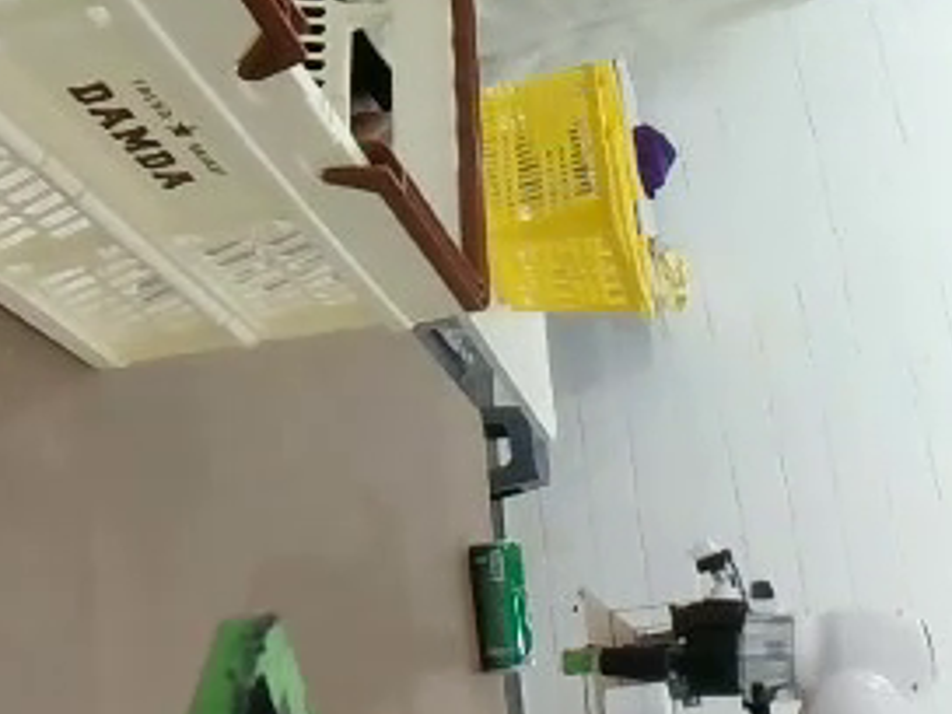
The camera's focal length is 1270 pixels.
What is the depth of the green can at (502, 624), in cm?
133.0
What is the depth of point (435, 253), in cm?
52.1
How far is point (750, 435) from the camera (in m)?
4.182
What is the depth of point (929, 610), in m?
3.862
